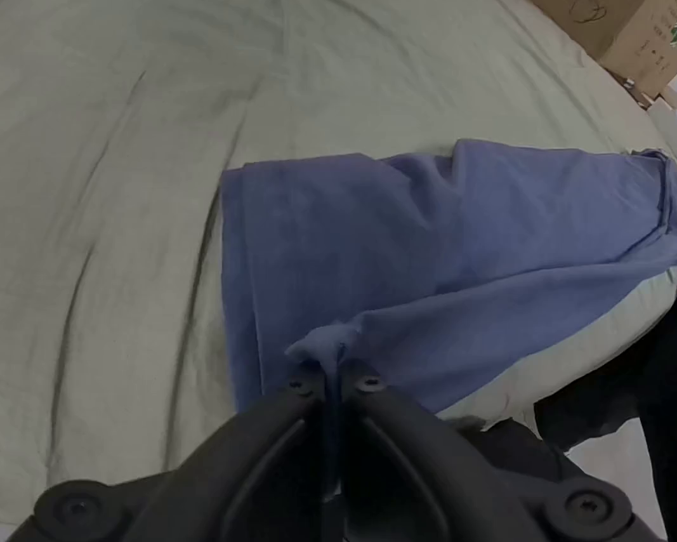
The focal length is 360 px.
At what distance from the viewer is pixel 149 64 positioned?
210 mm

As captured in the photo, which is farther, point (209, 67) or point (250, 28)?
point (250, 28)

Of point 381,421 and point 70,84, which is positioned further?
point 70,84

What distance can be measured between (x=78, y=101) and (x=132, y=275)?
0.451 ft

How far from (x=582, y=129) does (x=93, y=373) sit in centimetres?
56.9

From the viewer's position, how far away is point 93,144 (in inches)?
6.69

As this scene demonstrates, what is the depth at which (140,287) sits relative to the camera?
0.489ft

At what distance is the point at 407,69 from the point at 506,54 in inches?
9.71

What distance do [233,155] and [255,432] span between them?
16.5 centimetres

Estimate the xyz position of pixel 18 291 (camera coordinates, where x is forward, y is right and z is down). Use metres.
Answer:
(0.125, -0.148, 0.016)

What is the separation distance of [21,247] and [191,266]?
0.299ft

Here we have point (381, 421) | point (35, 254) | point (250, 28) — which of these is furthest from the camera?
point (250, 28)

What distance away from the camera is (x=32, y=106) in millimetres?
164

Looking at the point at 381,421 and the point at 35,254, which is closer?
the point at 381,421

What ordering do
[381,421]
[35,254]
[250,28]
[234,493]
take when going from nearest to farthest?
[234,493], [381,421], [35,254], [250,28]

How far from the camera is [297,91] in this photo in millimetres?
243

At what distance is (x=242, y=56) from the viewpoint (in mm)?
243

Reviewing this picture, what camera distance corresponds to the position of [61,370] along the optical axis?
0.121 meters

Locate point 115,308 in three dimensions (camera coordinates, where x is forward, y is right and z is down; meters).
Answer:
(0.141, -0.098, 0.020)

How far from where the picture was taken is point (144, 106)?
7.57 inches

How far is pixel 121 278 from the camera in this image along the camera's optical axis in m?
0.147

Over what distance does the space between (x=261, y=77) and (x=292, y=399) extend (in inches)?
9.24

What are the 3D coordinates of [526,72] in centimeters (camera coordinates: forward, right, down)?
(42.1, 27.7, -27.7)
